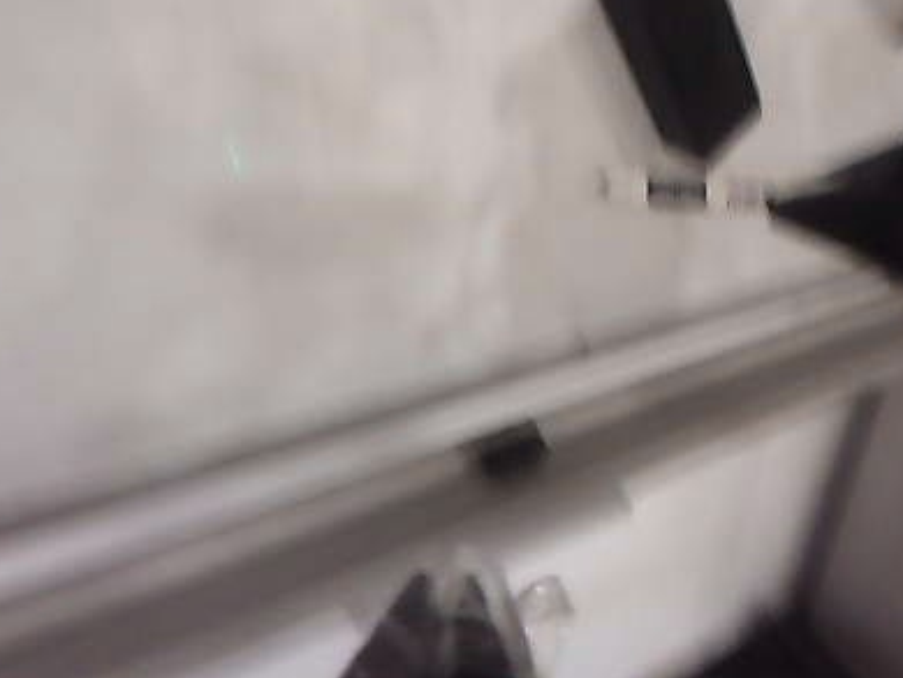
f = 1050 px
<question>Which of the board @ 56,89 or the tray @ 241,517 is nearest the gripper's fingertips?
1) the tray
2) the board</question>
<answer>2</answer>
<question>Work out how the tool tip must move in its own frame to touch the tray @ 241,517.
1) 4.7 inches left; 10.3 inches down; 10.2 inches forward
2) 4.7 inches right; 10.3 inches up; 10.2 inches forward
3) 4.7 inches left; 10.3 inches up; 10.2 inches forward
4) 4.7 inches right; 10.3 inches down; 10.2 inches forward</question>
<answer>1</answer>
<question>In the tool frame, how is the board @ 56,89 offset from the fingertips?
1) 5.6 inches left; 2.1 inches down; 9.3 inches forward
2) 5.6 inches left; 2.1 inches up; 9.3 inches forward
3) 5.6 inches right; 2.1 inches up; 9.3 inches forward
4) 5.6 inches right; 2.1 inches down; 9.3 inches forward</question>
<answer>1</answer>
